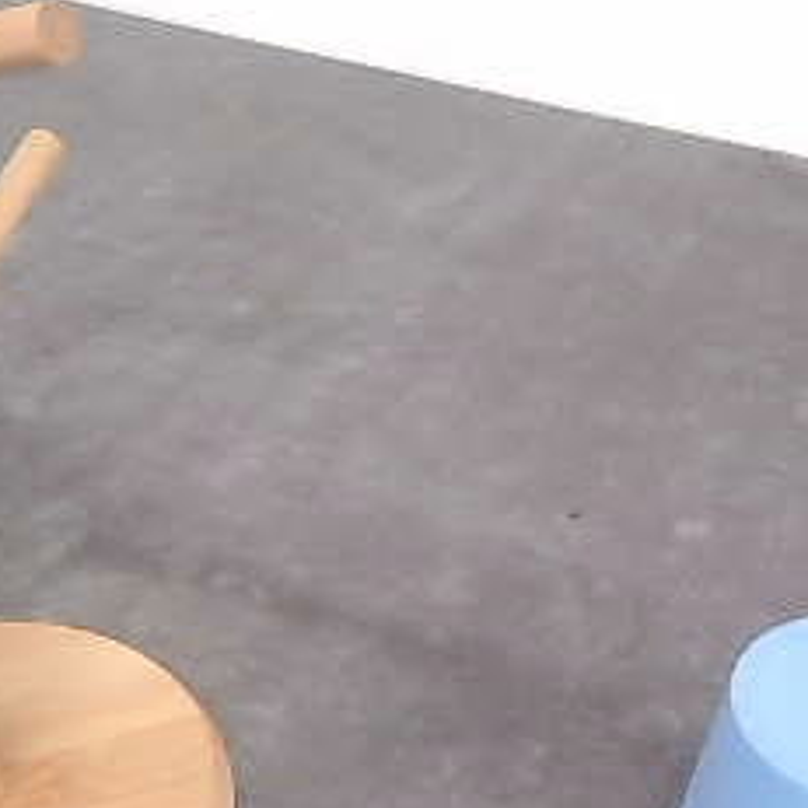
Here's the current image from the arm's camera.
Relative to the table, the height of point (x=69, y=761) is 1.5 centimeters.
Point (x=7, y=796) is 1.7 centimeters above the table.
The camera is 35.3 centimeters above the table.
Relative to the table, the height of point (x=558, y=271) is 0.0 centimeters.
